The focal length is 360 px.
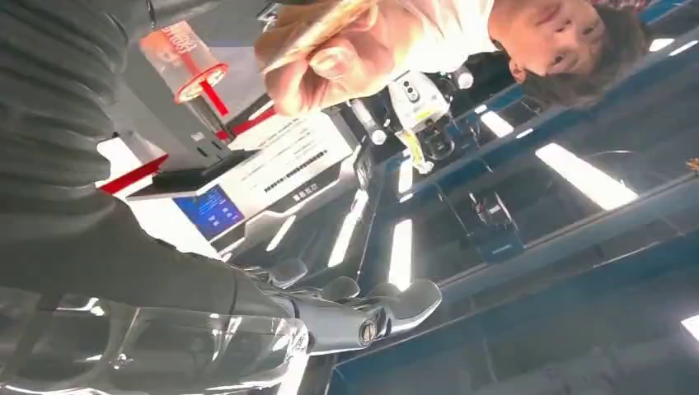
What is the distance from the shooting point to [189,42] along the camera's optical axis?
19.58 inches

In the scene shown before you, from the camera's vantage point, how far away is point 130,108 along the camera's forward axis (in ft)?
4.239

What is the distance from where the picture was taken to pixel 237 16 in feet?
9.591

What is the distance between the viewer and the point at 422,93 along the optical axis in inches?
80.14

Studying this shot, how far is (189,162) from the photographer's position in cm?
134.5

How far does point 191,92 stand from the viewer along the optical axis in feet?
1.746

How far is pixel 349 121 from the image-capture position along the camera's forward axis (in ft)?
21.189

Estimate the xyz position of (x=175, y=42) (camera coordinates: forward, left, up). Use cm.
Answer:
(49.1, 24.4, 22.0)

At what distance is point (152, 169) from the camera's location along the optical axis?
142.8 centimetres

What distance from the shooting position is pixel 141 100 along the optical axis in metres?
1.274
